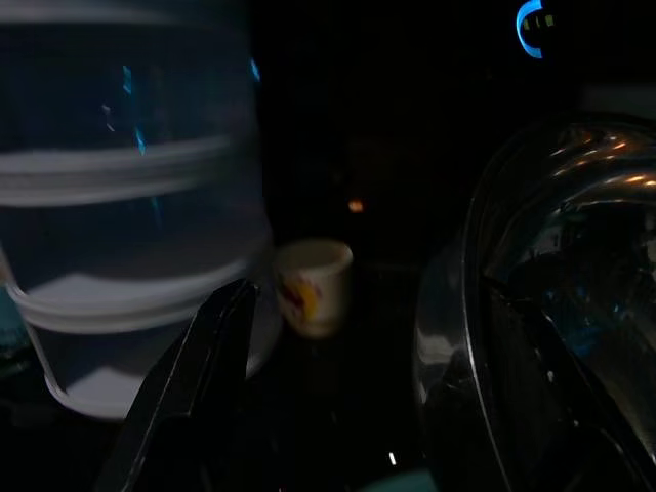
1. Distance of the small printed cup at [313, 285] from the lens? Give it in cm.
40.8
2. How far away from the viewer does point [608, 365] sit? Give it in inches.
6.0
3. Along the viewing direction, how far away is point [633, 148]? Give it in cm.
14.4
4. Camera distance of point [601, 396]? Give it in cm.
6.8
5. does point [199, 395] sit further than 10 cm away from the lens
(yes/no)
No
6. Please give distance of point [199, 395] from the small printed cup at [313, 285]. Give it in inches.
13.4
